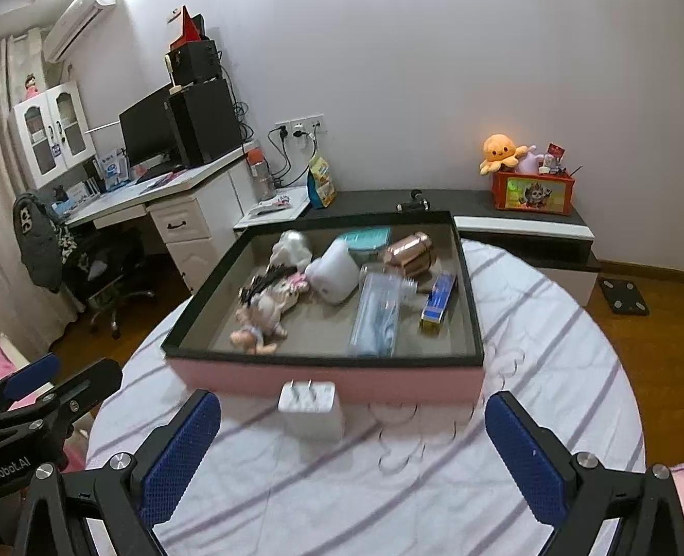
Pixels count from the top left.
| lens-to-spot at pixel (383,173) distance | 140.5 centimetres |
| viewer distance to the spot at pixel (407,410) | 23.2 centimetres |
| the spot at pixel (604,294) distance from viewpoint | 114.4 centimetres |
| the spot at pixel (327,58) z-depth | 113.6 centimetres |
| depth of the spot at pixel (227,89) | 123.2 centimetres |
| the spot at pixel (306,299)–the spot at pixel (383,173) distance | 117.9 centimetres |
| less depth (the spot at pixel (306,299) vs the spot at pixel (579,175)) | the spot at pixel (306,299) |
